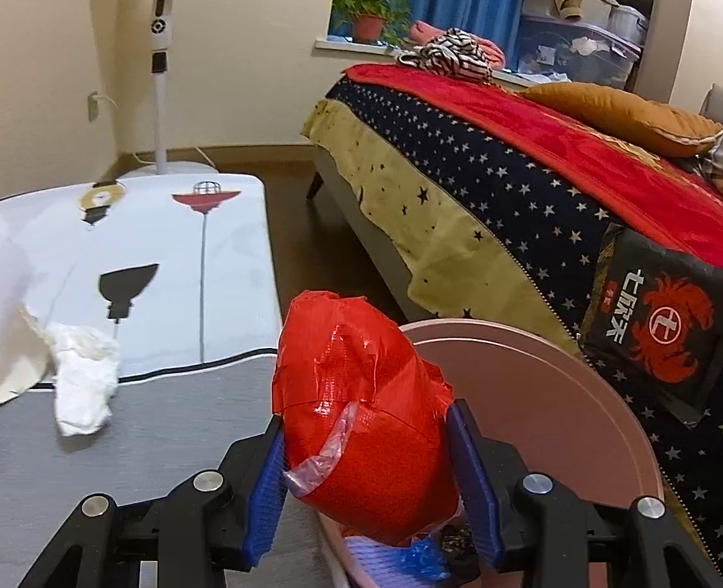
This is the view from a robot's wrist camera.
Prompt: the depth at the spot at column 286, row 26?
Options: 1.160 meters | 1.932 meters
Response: 1.160 meters

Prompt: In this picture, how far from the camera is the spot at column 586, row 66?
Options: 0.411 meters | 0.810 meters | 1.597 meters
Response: 1.597 meters

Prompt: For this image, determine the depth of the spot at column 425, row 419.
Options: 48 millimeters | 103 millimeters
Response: 103 millimeters

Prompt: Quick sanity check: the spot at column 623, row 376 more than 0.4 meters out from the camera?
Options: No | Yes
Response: No

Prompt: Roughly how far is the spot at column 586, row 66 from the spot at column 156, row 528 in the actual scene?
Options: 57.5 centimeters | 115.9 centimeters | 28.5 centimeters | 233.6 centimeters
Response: 233.6 centimeters

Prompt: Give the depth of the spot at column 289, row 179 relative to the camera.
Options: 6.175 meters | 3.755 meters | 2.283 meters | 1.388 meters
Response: 1.388 meters

